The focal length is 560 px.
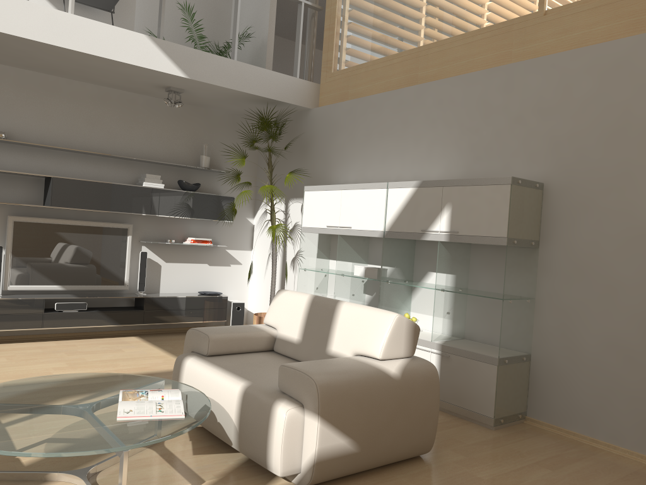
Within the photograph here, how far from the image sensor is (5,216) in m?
5.52

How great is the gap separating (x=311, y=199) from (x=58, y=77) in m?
2.90

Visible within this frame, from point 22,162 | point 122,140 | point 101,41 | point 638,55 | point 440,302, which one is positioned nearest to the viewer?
point 638,55

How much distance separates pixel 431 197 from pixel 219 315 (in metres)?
3.34

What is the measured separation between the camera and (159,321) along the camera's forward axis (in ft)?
20.5

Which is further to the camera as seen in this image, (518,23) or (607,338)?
(518,23)

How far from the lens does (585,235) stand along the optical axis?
3834 mm

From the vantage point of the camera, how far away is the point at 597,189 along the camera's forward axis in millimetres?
3782

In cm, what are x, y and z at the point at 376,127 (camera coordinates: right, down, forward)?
(53, -114, 552)

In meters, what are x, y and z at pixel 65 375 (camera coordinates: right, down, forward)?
(-1.45, 0.75, 3.16)

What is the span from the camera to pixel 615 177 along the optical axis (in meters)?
3.69

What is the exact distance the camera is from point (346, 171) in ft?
19.2

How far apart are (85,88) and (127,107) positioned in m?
0.47

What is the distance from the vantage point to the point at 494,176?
14.5ft

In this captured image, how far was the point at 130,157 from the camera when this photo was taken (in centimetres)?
605

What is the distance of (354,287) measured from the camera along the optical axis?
544cm

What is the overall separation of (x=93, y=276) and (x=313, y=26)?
3.78 meters

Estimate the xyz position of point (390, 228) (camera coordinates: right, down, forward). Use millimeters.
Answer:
(575, -120, 4741)

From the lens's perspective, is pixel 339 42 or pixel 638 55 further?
pixel 339 42

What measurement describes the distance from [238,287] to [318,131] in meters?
2.28

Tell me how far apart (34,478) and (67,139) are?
4.07m

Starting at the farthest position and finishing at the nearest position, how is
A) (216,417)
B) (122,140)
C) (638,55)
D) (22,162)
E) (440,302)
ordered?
(122,140) > (22,162) > (440,302) > (638,55) > (216,417)

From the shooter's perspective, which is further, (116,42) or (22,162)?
(22,162)
